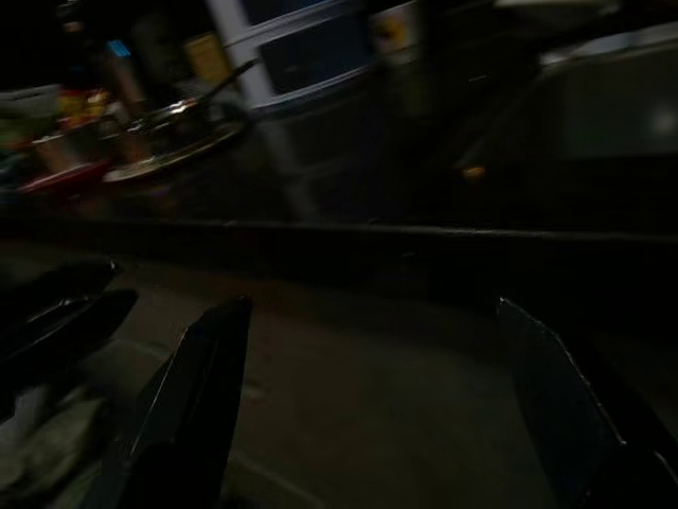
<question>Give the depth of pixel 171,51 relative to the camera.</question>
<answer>87.4 cm.</answer>
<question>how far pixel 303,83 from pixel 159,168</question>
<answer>29.9 cm.</answer>
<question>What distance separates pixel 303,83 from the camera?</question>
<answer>69.2 cm.</answer>
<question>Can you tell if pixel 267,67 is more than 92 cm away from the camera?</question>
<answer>No.</answer>
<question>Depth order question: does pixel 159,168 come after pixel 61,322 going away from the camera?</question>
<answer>Yes.</answer>
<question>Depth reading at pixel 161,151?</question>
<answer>56.0 cm.</answer>
